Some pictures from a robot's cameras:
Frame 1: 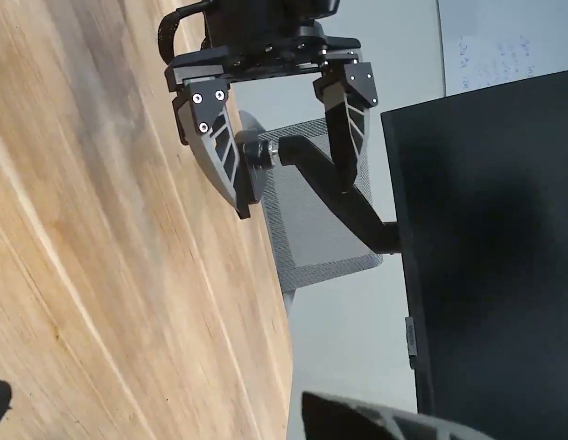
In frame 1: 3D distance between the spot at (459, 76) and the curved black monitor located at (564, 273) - 159.7 cm
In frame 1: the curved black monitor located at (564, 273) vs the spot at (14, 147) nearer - The spot at (14, 147)
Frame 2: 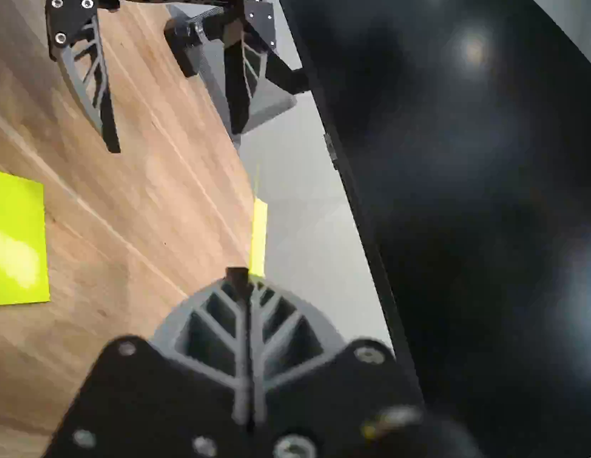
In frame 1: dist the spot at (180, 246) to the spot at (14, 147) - 23.4 cm
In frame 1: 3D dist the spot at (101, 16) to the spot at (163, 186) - 15.6 cm
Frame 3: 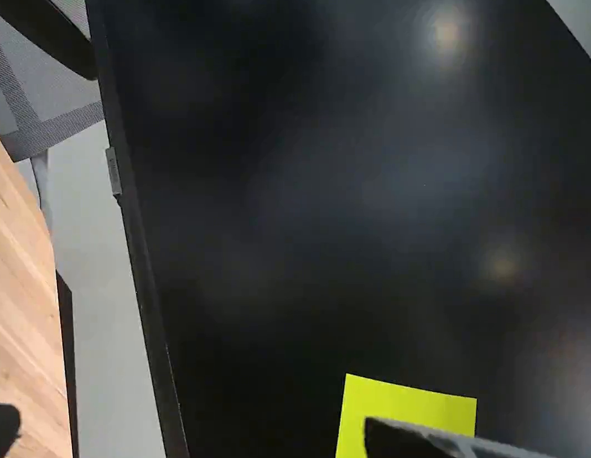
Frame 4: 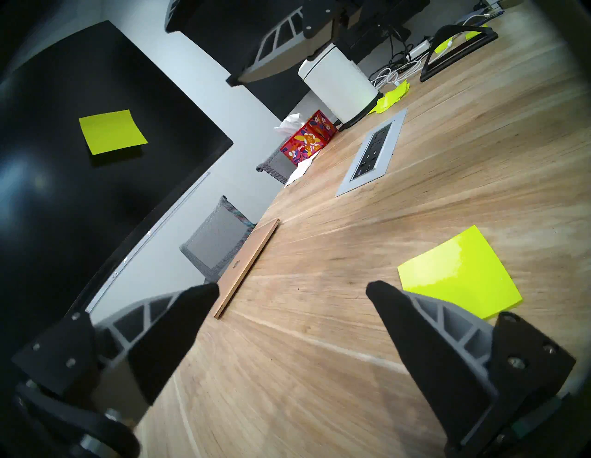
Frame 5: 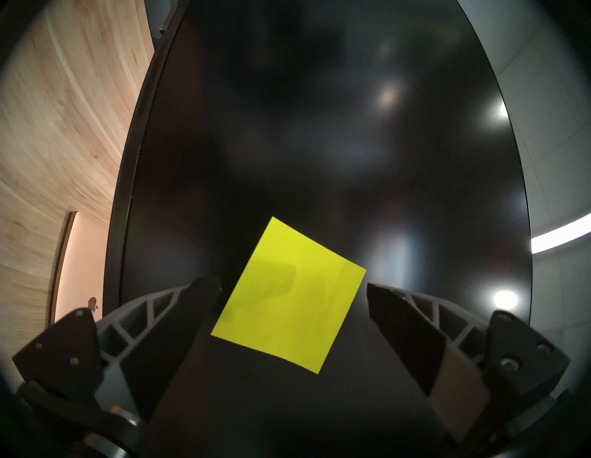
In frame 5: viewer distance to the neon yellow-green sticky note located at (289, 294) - 14.5 cm
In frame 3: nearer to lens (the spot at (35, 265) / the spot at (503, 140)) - The spot at (503, 140)
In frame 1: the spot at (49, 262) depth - 24.9 cm
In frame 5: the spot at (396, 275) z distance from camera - 15.4 cm
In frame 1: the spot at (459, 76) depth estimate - 188.7 cm
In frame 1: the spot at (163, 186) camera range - 42.6 cm
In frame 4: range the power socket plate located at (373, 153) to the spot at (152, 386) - 48.3 cm
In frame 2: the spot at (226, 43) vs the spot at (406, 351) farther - The spot at (406, 351)
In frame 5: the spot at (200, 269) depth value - 14.2 cm
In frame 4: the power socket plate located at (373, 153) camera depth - 44.7 cm
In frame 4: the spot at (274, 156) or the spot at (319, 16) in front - The spot at (319, 16)
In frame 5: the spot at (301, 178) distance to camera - 15.8 cm
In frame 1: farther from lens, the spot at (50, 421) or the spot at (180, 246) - The spot at (180, 246)
